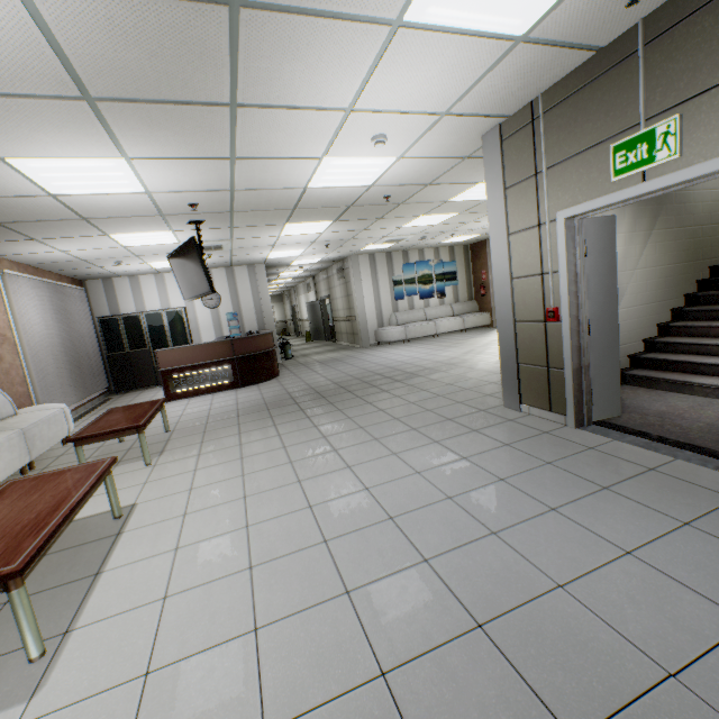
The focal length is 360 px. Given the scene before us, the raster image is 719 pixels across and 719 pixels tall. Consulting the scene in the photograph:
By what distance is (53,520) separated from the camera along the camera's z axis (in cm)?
218

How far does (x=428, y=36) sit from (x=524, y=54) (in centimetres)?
89

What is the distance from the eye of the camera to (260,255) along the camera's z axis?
10.0 meters

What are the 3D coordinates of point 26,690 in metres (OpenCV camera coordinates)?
(-1.57, 1.56, 1.69)

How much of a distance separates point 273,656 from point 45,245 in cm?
745

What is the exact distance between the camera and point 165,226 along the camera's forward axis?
6.01m

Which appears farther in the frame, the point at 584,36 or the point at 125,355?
the point at 125,355

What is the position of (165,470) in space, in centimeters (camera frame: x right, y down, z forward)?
(-224, 128, 415)

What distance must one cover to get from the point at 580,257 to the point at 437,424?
91.5 inches

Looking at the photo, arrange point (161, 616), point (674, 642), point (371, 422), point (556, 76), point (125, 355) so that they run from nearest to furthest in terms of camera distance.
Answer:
point (674, 642) → point (161, 616) → point (556, 76) → point (371, 422) → point (125, 355)

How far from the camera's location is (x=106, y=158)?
3512 millimetres

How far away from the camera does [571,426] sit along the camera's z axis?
3.75 meters

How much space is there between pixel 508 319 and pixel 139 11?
405cm

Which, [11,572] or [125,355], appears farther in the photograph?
[125,355]

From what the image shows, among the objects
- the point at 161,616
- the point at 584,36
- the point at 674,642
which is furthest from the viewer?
the point at 584,36

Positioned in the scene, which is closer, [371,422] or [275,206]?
[371,422]

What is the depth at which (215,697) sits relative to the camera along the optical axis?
60.7 inches

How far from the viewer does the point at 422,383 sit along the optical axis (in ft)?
21.4

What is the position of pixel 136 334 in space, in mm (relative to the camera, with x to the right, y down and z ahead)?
(-6315, -716, 10180)

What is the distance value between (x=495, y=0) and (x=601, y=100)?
4.38ft

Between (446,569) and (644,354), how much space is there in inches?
183

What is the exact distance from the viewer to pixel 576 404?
3.69 m

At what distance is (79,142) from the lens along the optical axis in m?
3.14
